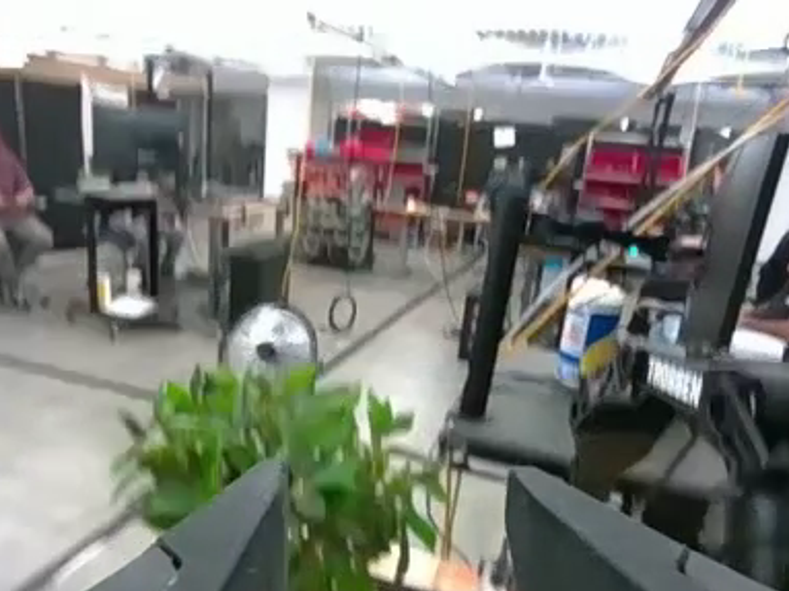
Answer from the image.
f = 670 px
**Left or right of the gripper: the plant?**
left

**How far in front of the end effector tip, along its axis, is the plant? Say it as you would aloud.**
three hundred forty-six millimetres

